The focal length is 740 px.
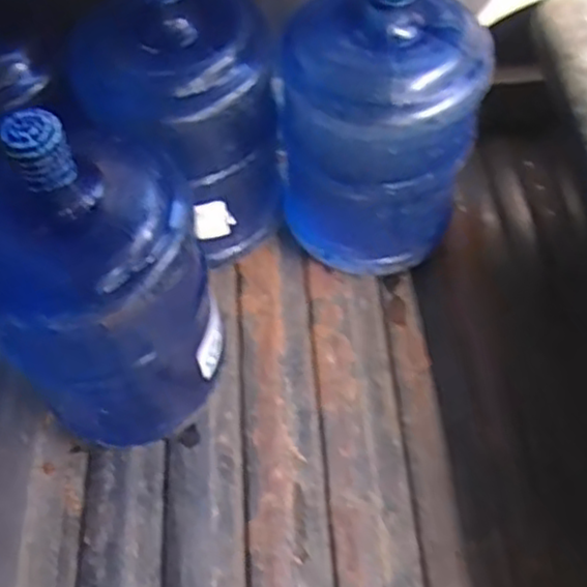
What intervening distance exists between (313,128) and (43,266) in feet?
1.27

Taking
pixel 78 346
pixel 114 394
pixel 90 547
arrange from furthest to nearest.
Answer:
1. pixel 90 547
2. pixel 114 394
3. pixel 78 346

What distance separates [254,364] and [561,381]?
41.5 centimetres

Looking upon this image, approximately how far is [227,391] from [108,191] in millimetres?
381

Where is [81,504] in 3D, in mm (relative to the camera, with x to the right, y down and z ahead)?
(-273, 271, 960)

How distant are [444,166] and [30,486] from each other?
0.67 m

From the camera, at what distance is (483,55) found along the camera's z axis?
85.2 cm

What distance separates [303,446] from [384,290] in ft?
0.87

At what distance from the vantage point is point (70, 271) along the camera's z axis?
2.348 feet

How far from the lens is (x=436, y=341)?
105.5 cm

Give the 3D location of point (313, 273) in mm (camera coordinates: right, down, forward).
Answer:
(29, -30, 1113)

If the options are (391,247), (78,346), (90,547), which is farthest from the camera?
(391,247)

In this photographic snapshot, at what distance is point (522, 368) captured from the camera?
3.362ft

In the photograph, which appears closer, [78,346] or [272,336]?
[78,346]

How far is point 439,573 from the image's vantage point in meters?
0.90

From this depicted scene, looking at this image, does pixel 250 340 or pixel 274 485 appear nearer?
pixel 274 485

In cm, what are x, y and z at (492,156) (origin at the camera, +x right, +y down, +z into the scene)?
(32.7, -22.5, 122.3)

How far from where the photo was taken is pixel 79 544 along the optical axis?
3.066 feet

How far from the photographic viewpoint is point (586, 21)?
0.92 metres

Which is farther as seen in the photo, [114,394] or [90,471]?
[90,471]

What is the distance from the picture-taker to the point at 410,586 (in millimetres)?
892

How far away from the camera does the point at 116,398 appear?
32.95 inches

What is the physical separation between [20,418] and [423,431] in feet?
1.74
